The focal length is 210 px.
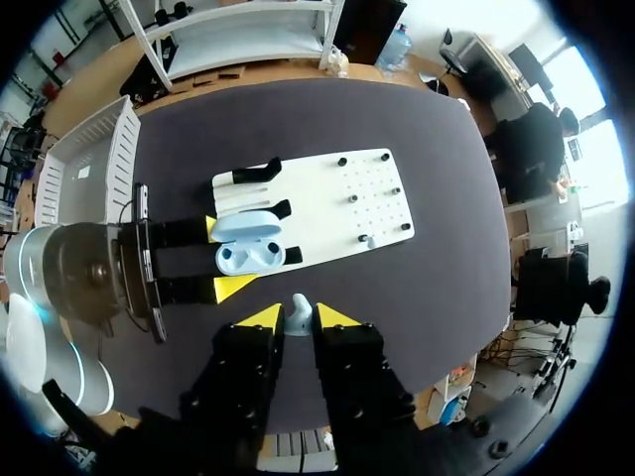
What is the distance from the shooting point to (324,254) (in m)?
0.29

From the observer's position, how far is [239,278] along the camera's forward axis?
15.0 cm

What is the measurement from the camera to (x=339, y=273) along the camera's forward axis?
0.30 m

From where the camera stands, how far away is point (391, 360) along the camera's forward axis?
294 millimetres

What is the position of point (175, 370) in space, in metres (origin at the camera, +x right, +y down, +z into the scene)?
(-0.220, 0.235, 0.244)

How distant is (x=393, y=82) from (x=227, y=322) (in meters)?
1.84

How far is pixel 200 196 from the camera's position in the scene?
0.937 ft

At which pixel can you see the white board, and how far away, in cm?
(327, 193), 30.4 cm

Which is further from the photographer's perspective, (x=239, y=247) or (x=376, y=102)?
(x=376, y=102)

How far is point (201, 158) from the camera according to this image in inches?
11.49

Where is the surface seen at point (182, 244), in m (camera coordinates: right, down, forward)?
(-0.093, 0.010, 0.139)

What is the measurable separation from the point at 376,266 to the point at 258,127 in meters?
0.29

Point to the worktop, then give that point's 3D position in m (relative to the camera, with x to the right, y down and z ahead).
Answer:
[327,110], at (0.040, -0.215, 0.328)

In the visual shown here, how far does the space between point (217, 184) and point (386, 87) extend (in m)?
0.40

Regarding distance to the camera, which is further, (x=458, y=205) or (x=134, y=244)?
(x=458, y=205)

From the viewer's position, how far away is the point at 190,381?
0.807 ft

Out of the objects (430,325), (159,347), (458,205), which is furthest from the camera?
(458,205)

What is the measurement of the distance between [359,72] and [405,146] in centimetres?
139.0

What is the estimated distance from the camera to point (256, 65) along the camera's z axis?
1.13 metres

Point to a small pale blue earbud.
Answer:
(300,313)
